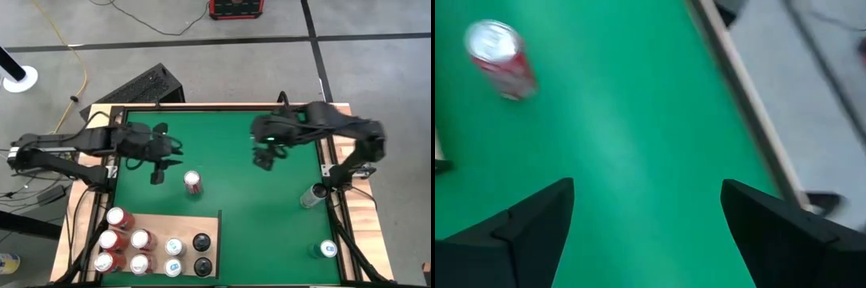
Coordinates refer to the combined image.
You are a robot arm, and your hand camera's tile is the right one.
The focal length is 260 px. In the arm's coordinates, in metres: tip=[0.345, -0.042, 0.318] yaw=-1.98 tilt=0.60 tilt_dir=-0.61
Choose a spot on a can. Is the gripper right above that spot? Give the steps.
Can: at (497, 59)
Spot straight below the gripper: (604, 199)
Error right in the image ≈ -0.140 m
Error up in the image ≈ 0.163 m
Image right, in the arm's axes = (cos(yaw), sin(yaw)) = (cos(-1.98), sin(-1.98)) = (-0.398, -0.917)
Image up, in the arm's axes = (-sin(yaw), cos(yaw)) = (0.917, -0.398)
Move = error right × image right + error up × image up = -0.140 × (-0.398, -0.917) + 0.163 × (0.917, -0.398) = (0.205, 0.064) m
Goal = tip + move = (0.345, -0.042) + (0.205, 0.064) = (0.550, 0.022) m
Length of the move = √(0.205² + 0.064²) = 0.215 m
Lined up (within 0.02 m)? 0.215 ≥ 0.02, so no
